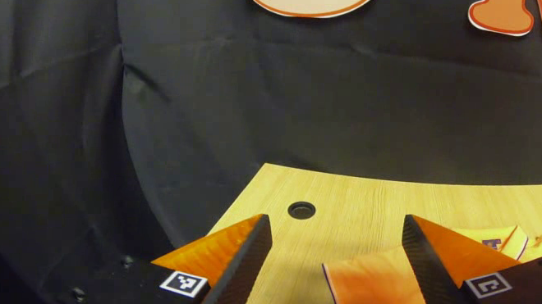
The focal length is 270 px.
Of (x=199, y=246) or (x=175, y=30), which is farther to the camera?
(x=175, y=30)

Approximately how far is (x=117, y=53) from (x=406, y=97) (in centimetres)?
63.9

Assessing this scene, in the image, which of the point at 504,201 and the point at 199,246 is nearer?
the point at 199,246

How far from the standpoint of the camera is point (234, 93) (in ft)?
1.912

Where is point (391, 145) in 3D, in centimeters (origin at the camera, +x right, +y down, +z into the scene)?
(25.1, -1.1, 51.0)

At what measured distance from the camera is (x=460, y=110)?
39.1cm

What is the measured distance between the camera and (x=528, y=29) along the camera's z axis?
215 millimetres

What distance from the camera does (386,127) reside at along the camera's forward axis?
19.17 inches

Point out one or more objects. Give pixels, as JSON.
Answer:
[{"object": "creased black cloth wall", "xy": [58, 78]}]

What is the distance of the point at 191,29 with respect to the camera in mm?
491

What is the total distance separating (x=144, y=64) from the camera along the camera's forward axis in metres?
0.515

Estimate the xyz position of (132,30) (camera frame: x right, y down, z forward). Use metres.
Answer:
(-0.329, -0.275, 0.468)

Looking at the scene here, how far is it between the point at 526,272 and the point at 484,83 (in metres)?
0.441

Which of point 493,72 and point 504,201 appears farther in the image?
point 504,201

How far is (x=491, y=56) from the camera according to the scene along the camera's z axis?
0.294 m

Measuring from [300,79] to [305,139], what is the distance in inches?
6.38

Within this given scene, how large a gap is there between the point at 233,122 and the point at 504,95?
0.591 m

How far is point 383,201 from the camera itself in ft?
1.716
